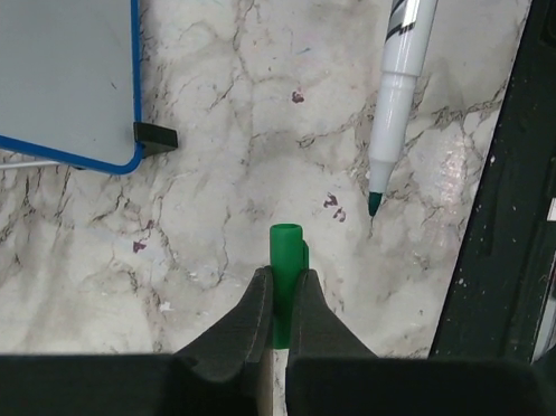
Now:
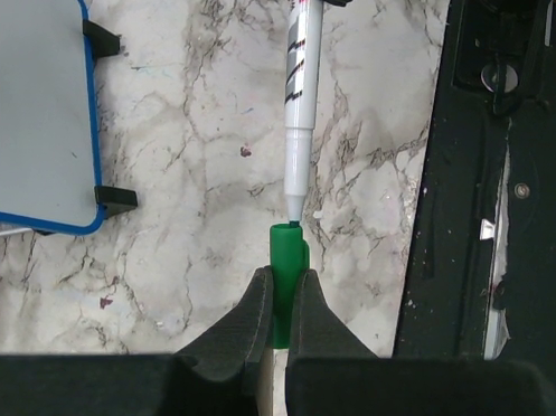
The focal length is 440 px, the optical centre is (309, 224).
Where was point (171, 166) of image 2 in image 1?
[216, 106]
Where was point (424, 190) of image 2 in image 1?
[492, 159]
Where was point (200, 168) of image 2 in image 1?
[247, 111]
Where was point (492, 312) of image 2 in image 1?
[551, 301]
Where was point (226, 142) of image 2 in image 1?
[277, 85]
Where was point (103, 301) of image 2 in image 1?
[136, 245]
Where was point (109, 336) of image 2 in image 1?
[140, 281]
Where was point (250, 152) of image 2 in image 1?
[302, 98]
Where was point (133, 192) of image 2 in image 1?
[174, 132]
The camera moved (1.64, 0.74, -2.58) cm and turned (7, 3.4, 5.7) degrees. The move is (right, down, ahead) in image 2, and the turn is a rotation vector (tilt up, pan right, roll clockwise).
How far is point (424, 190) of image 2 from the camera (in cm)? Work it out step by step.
Match in image 1: (492, 159)
Lens distortion: small
Corrected for the turn = (492, 159) rotated by (-7, -3.4, -5.7) degrees = (456, 198)
Disparity in x = 456 - 424 = 32 px
Pixels from centre = 456 - 309 = 147 px
Depth = (focal length * move right - pixels from centre * move ahead) / disparity = (440 * 1.64 - 147 * (-2.58)) / 32 = (721.6 - (-379.26)) / 32 = 1100.86 / 32 = 34.4 cm
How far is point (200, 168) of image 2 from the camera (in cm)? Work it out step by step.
Match in image 1: (247, 111)
Lens distortion: small
Corrected for the turn = (247, 111) rotated by (-7, -3.4, -5.7) degrees = (214, 174)
Disparity in x = 214 - 200 = 14 px
Pixels from centre = 214 - 309 = -95 px
Depth = (focal length * move right - pixels from centre * move ahead) / disparity = (440 * 1.64 - (-95) * (-2.58)) / 14 = (721.6 - 245.1) / 14 = 476.5 / 14 = 34.0 cm
